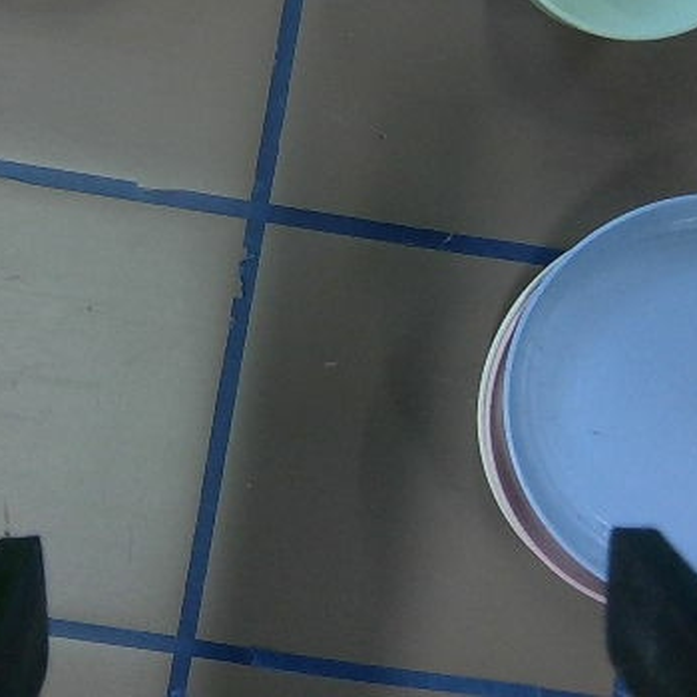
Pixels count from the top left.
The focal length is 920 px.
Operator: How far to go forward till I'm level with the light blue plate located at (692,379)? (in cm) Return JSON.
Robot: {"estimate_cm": 32.7}
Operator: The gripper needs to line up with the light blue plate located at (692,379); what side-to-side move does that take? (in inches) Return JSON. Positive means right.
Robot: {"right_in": 8.7}
